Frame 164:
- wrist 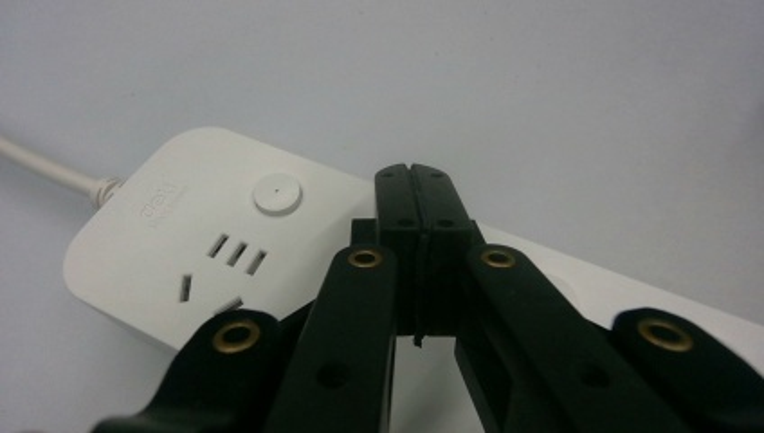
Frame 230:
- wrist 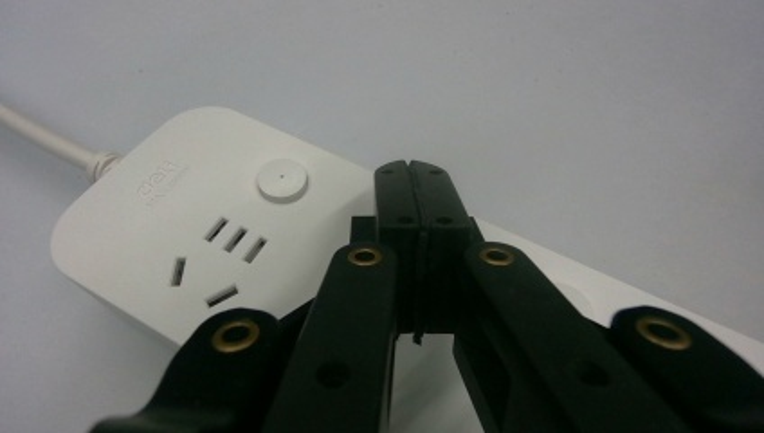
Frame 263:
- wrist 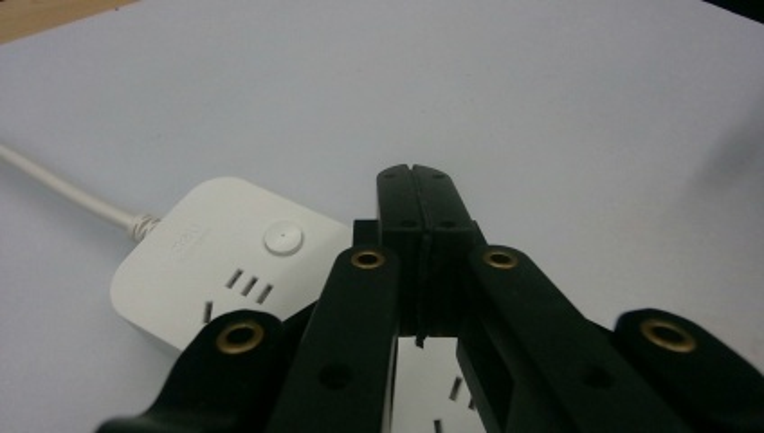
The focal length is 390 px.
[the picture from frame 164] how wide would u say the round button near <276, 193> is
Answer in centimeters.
1.5cm
